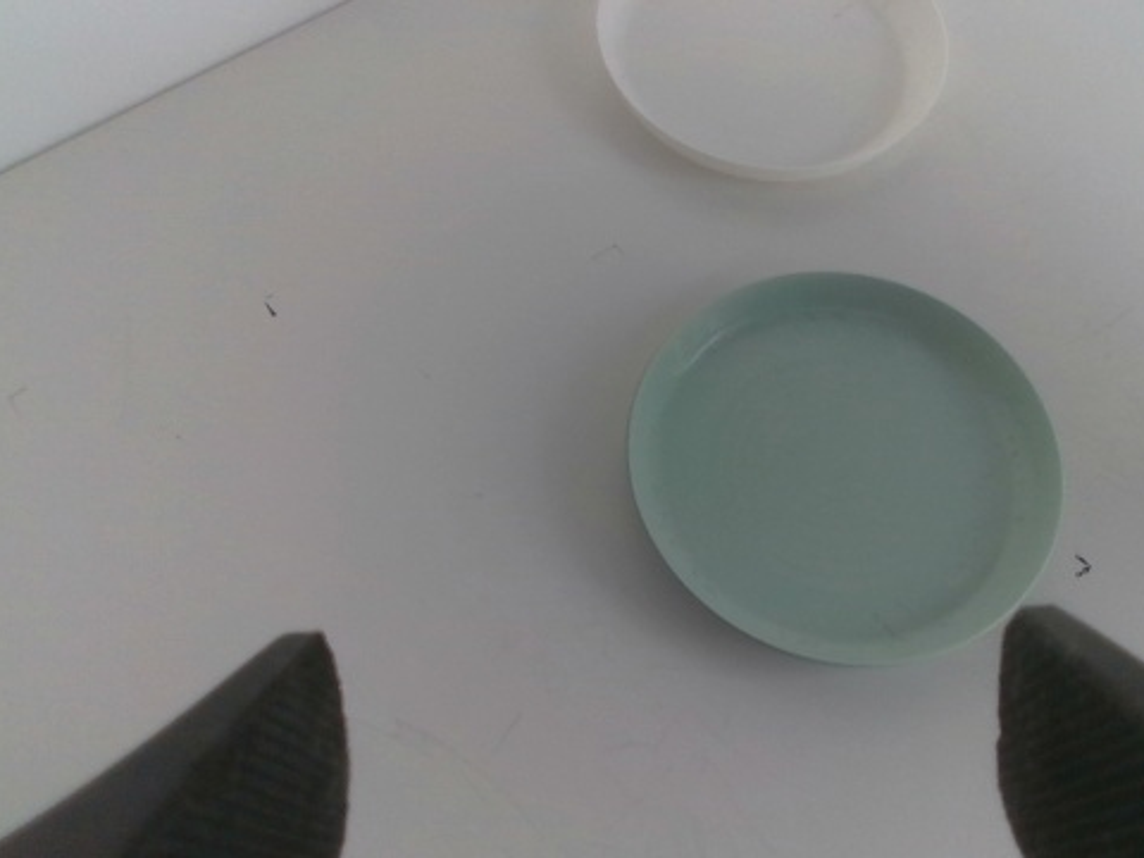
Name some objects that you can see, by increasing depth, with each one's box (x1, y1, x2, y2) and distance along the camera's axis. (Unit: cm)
1. green plate: [629, 274, 1061, 665]; 48.7 cm
2. white bowl: [598, 0, 949, 181]; 61.8 cm

